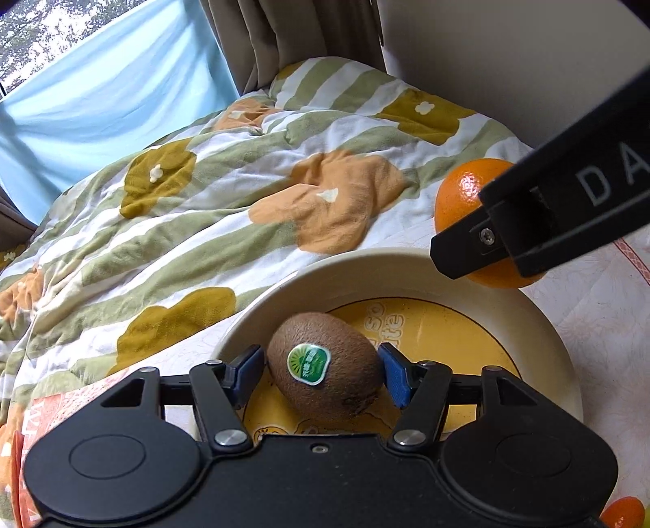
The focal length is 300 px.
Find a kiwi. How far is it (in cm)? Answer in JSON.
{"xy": [325, 366], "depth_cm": 12.4}
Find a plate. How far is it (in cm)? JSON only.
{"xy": [540, 325], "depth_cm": 12.9}
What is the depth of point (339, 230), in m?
0.478
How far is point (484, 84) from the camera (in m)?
0.674
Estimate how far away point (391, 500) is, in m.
0.044
